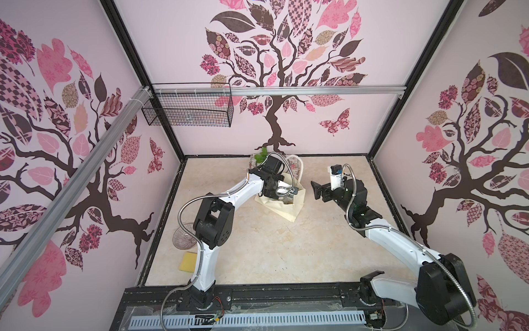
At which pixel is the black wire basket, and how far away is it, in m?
(198, 104), 1.084 m
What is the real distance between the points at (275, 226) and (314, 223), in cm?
18.7
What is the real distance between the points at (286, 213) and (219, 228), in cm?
48.5
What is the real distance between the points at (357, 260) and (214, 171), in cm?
86.0
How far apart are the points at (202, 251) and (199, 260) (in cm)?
4.0
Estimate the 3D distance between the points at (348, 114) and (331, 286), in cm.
84.6
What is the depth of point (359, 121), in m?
1.132
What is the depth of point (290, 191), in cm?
81.6
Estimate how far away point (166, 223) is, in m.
0.951
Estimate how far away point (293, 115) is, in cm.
108.2
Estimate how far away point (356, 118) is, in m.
1.113
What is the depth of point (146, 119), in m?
0.860
